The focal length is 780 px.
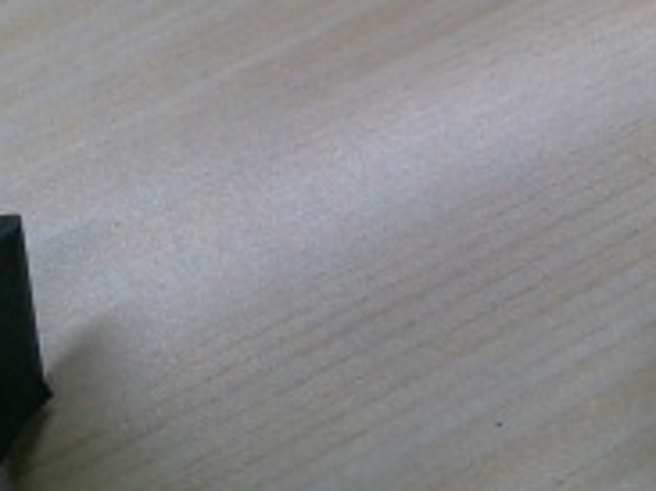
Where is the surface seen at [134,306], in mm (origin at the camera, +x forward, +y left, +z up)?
(107, 26, -8)

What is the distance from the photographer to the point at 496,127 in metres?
0.116

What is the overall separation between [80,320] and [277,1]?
0.194 ft

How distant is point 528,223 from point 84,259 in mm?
63

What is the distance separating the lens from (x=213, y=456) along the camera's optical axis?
0.099 m

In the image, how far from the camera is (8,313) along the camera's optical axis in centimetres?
8.2

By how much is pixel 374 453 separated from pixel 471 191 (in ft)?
0.128

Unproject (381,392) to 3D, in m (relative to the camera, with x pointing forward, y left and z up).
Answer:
(0.102, -0.007, -0.019)

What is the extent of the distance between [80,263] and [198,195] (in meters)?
0.019

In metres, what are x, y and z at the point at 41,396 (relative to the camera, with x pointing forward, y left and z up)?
(0.101, 0.037, -0.019)

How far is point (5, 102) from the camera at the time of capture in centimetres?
11.9

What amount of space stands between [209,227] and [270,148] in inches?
0.60

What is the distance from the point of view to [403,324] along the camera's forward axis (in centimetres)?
10.5

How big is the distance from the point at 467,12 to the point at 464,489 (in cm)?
7.3

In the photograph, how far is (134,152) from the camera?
116 mm

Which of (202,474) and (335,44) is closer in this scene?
(202,474)

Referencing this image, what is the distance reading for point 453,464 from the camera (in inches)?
3.86

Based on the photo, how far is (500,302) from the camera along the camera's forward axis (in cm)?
10.6

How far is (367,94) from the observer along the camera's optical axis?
119 millimetres

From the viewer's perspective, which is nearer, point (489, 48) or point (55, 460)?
point (55, 460)
